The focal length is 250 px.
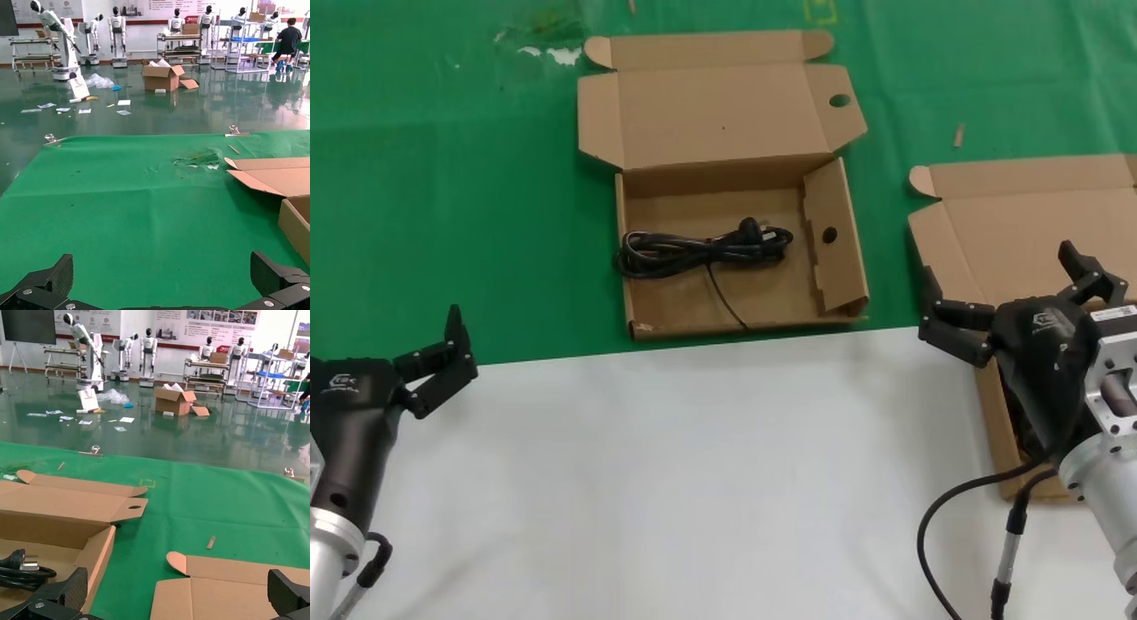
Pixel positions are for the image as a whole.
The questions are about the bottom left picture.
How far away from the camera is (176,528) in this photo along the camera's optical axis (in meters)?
0.47

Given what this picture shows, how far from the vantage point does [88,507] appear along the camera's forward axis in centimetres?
45.0

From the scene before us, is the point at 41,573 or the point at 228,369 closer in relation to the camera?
the point at 41,573

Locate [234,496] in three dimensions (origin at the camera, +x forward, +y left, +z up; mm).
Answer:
(592, -187, -74)

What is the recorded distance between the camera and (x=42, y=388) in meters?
4.90

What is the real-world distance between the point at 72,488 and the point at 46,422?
309.8 cm

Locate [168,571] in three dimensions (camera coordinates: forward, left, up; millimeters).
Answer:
(377, -21, -160)

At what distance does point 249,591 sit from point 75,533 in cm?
26.9

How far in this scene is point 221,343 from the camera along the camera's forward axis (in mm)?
5483

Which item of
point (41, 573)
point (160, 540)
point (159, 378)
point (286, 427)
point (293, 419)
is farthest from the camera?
point (159, 378)

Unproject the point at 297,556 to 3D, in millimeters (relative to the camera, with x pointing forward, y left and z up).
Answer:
(420, -244, -156)

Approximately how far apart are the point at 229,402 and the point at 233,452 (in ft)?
7.99

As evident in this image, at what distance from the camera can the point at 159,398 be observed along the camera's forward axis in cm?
411.4

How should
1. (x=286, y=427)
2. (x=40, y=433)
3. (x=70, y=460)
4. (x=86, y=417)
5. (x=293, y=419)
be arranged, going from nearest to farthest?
(x=70, y=460) → (x=40, y=433) → (x=86, y=417) → (x=286, y=427) → (x=293, y=419)

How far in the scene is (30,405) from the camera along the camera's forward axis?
392.5cm

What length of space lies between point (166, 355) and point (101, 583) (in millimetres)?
6105

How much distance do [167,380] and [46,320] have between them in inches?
115.24

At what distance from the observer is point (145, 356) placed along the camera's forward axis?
5.86 m

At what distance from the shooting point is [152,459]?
2.449 ft

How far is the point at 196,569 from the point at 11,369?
7046 millimetres

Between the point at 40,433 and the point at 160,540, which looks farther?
the point at 40,433

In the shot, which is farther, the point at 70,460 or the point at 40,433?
the point at 40,433

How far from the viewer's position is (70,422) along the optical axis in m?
3.42
